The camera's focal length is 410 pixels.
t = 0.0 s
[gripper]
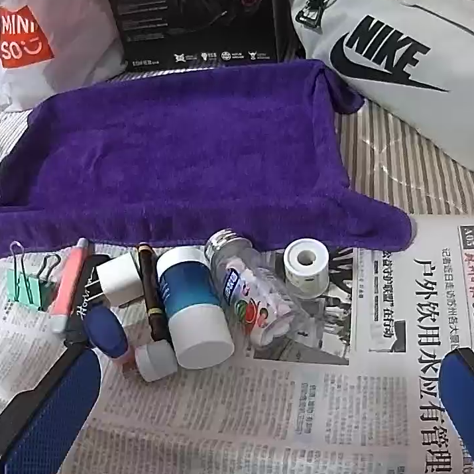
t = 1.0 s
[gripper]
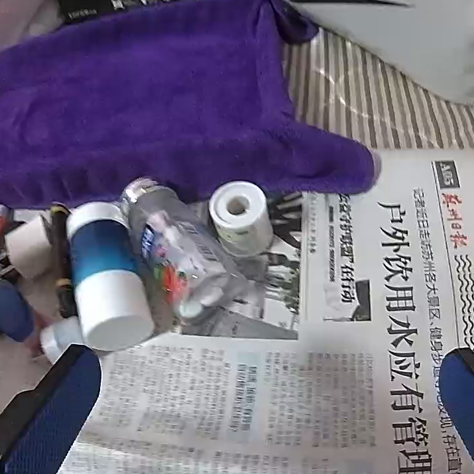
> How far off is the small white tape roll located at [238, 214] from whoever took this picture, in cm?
I'd say 21.4 centimetres.
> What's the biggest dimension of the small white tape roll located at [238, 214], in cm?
It's 4.2 centimetres long.
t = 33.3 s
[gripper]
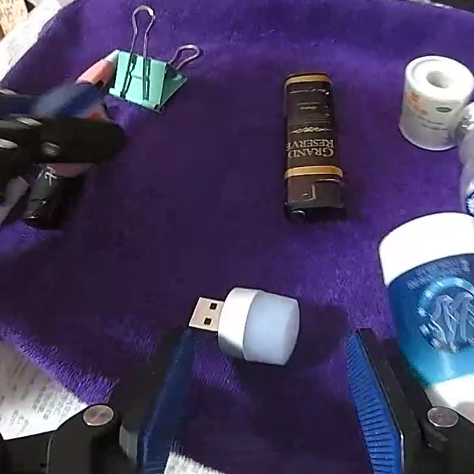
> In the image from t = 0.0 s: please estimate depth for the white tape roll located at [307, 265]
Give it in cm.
Close to 26.7 centimetres.
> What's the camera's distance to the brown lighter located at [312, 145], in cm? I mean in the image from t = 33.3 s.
Close to 16.4 centimetres.
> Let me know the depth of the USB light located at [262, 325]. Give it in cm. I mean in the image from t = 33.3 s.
Approximately 12.1 centimetres.
